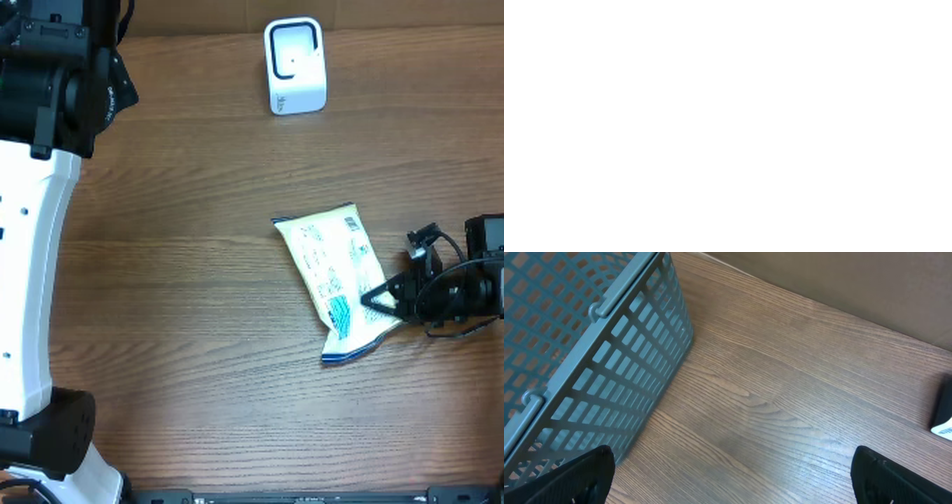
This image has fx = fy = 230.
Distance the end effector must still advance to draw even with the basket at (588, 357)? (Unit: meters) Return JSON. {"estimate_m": 0.15}
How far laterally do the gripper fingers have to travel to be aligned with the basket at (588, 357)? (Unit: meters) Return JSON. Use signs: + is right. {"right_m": -0.14}
